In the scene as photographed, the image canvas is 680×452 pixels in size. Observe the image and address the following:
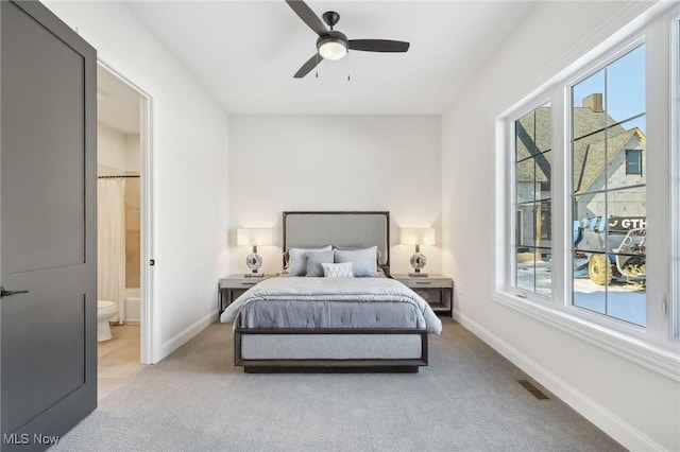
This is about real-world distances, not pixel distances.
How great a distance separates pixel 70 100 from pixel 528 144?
137 inches

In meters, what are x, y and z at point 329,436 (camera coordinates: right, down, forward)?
(-0.06, 1.22, 2.01)

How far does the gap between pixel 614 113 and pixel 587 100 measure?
1.03 feet

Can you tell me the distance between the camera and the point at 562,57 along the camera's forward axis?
240 cm

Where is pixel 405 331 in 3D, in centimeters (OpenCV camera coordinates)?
(55, 89, 291)

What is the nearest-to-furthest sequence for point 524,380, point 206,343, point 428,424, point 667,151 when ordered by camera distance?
1. point 667,151
2. point 428,424
3. point 524,380
4. point 206,343

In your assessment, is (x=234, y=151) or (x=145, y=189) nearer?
(x=145, y=189)

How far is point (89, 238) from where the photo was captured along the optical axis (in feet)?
7.29

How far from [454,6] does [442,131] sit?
8.68 feet

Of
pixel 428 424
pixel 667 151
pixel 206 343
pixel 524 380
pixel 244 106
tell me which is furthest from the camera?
pixel 244 106

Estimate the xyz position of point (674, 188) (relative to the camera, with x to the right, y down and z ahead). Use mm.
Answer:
(1654, -187, 1718)

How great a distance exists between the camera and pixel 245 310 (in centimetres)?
297

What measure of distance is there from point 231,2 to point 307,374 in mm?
3018

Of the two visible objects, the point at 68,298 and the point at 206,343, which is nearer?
the point at 68,298

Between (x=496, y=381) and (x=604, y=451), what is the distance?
0.90 m

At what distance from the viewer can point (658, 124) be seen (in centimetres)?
179

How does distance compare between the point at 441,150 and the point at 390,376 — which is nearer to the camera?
the point at 390,376

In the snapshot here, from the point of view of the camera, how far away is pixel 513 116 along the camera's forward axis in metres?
3.33

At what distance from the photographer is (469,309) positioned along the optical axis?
4223mm

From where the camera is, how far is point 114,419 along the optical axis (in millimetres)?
2188

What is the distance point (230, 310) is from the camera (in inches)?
120

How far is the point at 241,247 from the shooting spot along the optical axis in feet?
17.6

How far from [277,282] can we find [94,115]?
204 cm
